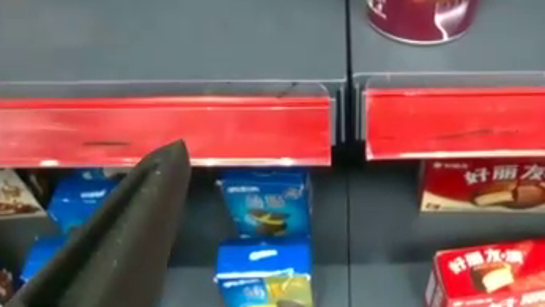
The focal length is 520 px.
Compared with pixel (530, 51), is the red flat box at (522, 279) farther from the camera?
Yes

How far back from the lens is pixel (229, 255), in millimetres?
555 mm

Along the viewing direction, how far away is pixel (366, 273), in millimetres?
654 mm

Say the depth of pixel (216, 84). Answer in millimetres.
322 mm

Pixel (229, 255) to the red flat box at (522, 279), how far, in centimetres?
31.9 cm

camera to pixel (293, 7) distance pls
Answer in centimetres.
36.2 cm

